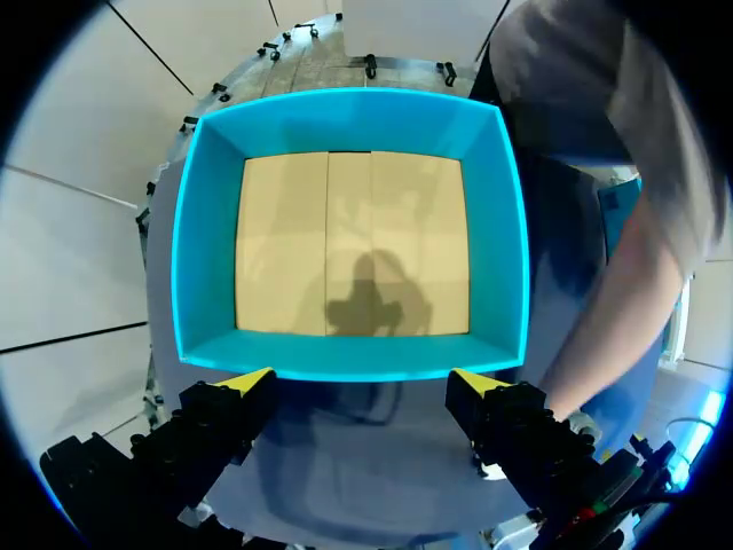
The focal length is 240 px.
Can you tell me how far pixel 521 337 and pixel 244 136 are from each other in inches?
16.82

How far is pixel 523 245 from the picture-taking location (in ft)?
0.672

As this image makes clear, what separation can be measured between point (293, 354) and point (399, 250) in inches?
7.79

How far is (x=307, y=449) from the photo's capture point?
1.122ft

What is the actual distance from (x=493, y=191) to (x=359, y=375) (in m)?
0.256

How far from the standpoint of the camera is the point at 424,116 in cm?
24.0

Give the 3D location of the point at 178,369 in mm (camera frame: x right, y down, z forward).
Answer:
(-356, 170, 339)

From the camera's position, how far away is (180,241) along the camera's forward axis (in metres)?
0.205

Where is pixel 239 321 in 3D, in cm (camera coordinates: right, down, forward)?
(-19.2, 6.3, 33.6)

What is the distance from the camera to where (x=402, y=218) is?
338 mm

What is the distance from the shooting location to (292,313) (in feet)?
1.105

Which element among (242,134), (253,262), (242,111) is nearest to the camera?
(242,111)

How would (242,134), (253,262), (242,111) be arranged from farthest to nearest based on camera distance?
(253,262) → (242,134) → (242,111)

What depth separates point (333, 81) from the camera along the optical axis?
1.105 meters

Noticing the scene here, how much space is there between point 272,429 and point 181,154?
167.2 centimetres

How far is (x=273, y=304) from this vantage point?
0.336 meters

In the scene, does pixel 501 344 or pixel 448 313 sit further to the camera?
pixel 448 313

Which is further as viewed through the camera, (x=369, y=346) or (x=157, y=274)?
(x=157, y=274)

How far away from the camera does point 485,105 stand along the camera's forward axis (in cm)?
20.3

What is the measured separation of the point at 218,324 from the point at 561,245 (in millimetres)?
594

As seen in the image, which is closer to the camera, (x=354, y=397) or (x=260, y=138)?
(x=260, y=138)

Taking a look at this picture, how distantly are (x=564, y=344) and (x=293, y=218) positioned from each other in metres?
0.543

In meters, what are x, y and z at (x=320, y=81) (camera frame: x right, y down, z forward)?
(-0.272, -1.225, 1.104)
